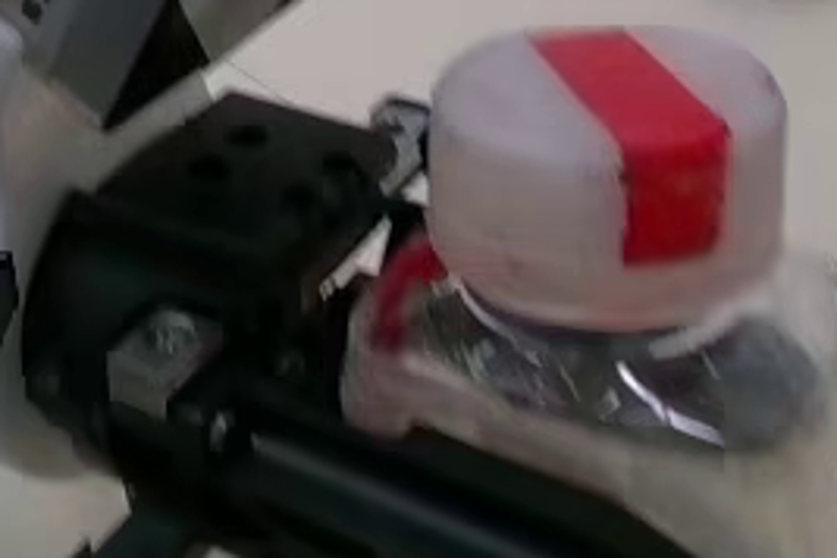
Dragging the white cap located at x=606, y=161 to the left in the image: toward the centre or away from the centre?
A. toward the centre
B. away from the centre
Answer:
A. toward the centre
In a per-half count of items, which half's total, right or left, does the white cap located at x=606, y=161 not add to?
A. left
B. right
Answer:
A. left
